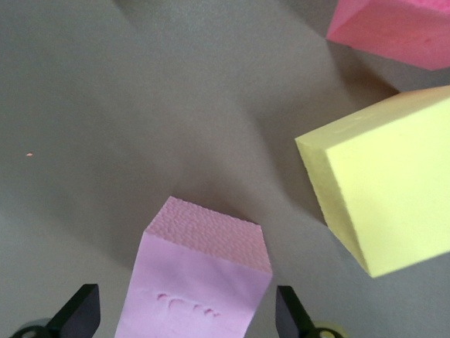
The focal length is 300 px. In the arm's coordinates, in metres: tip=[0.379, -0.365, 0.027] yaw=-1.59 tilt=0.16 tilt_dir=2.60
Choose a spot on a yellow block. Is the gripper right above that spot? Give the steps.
Yellow block: at (378, 162)
Going straight down, the gripper lands at: (187, 302)
Offset right in the picture: about 0.080 m
Offset up in the picture: about 0.080 m
Picture right, in the arm's axes = (cos(yaw), sin(yaw)) = (cos(-1.59), sin(-1.59)) = (-0.019, -1.000)
Picture up, in the arm's axes = (-sin(yaw), cos(yaw)) = (1.000, -0.019)
Move = offset right * picture right + offset up * picture up = 0.080 * (-0.019, -1.000) + 0.080 * (1.000, -0.019) = (0.078, -0.082) m
New position = tip + move = (0.379, -0.365) + (0.078, -0.082) = (0.457, -0.447) m
Length of the move = sqrt(0.078^2 + (-0.082)^2) = 0.113 m
Lined up (within 0.02 m)? 0.113 >= 0.02, so no
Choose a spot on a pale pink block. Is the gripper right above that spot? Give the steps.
Pale pink block: at (199, 281)
Going straight down, the gripper lands at: (187, 302)
Offset right in the picture: about 0.010 m
Offset up in the picture: about 0.025 m
Picture right, in the arm's axes = (cos(yaw), sin(yaw)) = (cos(-1.59), sin(-1.59)) = (-0.019, -1.000)
Picture up, in the arm's axes = (-sin(yaw), cos(yaw)) = (1.000, -0.019)
Move = offset right * picture right + offset up * picture up = 0.010 * (-0.019, -1.000) + 0.025 * (1.000, -0.019) = (0.025, -0.010) m
New position = tip + move = (0.379, -0.365) + (0.025, -0.010) = (0.404, -0.375) m
Length of the move = sqrt(0.025^2 + (-0.010)^2) = 0.027 m
Lined up (within 0.02 m)? 0.027 >= 0.02, so no
